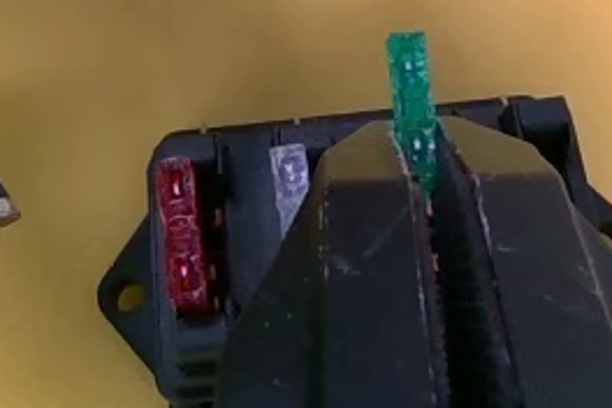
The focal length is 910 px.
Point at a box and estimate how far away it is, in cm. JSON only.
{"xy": [205, 290], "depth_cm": 12.2}
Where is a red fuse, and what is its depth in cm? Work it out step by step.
Position in the image: (179, 237)
Opposite edges: (172, 157), (194, 313)
Size in pixels = sqrt((194 - 172)^2 + (313 - 157)^2) = 158 px
Physical size ≈ 2.2 cm
Depth = focal length * physical size / size in pixels = 910 * 2.2 / 158 = 12.7 cm
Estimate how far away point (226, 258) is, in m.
0.127
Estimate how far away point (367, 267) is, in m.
0.068
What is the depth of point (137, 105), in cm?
15.9
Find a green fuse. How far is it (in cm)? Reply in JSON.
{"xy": [409, 105], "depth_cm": 10.8}
